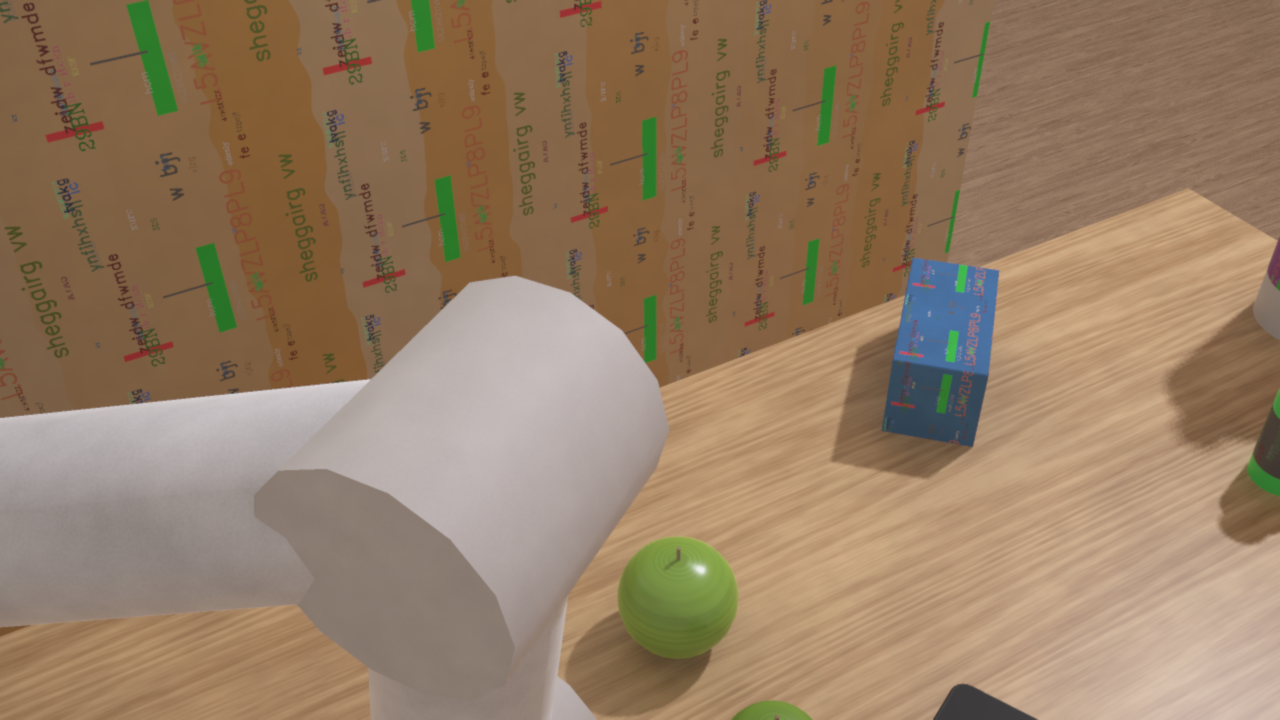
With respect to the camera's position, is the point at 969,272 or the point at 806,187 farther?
the point at 806,187

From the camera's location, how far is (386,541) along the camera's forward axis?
1.264 ft

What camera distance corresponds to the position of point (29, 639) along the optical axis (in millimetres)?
814

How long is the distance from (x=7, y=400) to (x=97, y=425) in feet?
2.34

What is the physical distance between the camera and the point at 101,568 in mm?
427

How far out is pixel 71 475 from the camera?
1.407 ft

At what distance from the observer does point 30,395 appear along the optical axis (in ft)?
3.52

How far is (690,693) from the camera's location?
0.78 metres

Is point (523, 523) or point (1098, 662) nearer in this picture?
point (523, 523)

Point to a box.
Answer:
[942, 352]

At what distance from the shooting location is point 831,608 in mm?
827

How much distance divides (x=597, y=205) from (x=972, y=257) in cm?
168.7

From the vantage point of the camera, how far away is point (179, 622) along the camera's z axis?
82.4cm

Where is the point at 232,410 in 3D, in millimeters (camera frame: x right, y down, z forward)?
(-141, 17, 435)

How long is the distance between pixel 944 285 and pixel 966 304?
2.7cm

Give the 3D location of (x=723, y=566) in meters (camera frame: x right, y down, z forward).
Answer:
(0.052, 0.128, 0.778)

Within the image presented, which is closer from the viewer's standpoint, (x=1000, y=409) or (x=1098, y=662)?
(x=1098, y=662)

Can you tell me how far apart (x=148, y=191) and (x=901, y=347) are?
2.013 ft
